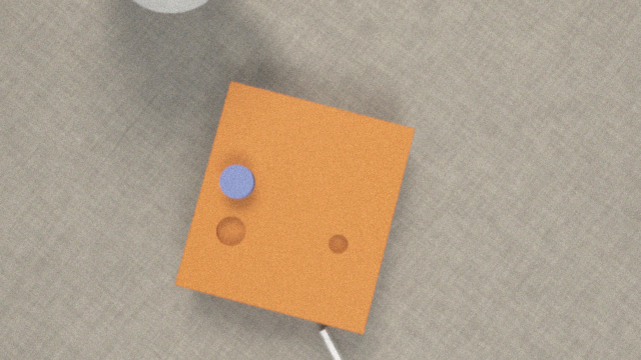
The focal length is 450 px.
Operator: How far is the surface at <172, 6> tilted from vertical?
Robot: 0°.
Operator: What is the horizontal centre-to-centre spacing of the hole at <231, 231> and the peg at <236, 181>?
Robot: 1 inch.
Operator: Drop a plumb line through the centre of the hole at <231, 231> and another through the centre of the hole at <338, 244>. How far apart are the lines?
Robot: 2 inches.
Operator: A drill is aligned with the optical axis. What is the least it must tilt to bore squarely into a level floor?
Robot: 3°.
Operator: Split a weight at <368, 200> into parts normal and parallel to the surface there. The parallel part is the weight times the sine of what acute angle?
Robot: 0°.
